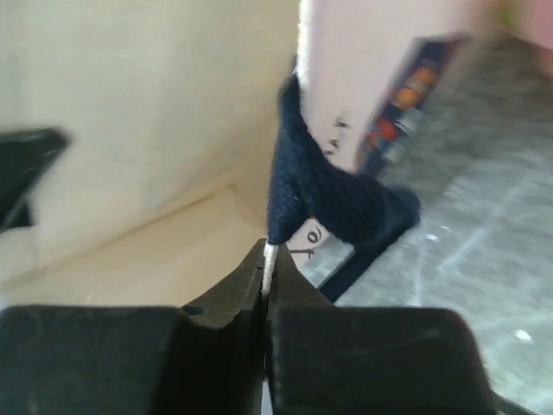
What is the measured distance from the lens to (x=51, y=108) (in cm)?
20.6

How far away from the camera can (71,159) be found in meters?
0.23

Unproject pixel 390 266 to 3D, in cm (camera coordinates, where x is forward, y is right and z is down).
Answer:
(33.8, 10.7, 6.1)

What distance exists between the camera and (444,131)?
27.0 cm

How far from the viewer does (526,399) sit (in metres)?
0.29

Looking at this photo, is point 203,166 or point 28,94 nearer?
point 28,94

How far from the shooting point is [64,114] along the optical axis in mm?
213

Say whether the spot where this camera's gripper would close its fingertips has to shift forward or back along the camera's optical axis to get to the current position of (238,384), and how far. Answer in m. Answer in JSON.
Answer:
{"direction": "back", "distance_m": 0.087}

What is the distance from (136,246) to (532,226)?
32.9 centimetres

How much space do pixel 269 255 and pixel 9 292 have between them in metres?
0.24

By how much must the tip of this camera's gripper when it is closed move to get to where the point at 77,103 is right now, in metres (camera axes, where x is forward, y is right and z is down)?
(0.064, -0.125, -0.083)

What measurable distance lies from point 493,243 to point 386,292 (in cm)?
11.6

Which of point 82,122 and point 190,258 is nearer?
point 82,122

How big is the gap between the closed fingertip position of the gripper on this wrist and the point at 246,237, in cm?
23.7

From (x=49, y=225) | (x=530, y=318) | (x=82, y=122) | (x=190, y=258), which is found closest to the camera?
(x=82, y=122)

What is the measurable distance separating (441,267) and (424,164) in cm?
9.5

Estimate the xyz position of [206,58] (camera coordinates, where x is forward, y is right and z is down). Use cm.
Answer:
(24.8, -5.7, -10.8)

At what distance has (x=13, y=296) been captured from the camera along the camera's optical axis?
246mm

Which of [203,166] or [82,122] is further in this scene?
[203,166]

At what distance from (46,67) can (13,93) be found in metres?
0.02

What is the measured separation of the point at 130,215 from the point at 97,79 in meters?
0.13

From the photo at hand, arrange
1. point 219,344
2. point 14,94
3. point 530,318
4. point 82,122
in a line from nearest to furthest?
point 219,344, point 14,94, point 82,122, point 530,318

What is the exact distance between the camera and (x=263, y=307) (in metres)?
0.08

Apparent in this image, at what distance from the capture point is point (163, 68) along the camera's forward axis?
0.760 feet

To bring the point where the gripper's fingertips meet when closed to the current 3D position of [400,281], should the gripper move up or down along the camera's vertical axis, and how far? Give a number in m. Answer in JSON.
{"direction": "down", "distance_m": 0.057}

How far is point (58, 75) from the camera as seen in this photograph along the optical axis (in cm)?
19.7

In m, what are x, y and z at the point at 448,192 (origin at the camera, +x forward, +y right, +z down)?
(0.282, 0.138, -0.011)
